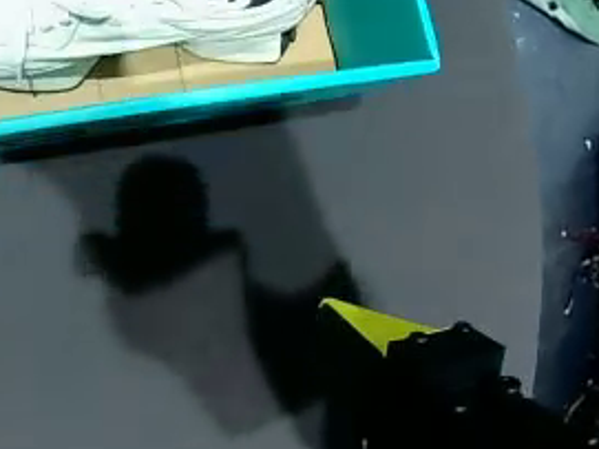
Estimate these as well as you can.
| deeper object, pixel (423, 155) vs pixel (259, 74) | Pixel (423, 155) |
| d_depth(pixel (208, 122), pixel (158, 105)) | 14.6 cm |
| more remote of pixel (261, 169) and pixel (93, 96) | Pixel (261, 169) |
| Euclidean distance pixel (418, 27) to pixel (208, 122) | 18.5 cm |
| pixel (418, 27) depth value | 29.4 cm |
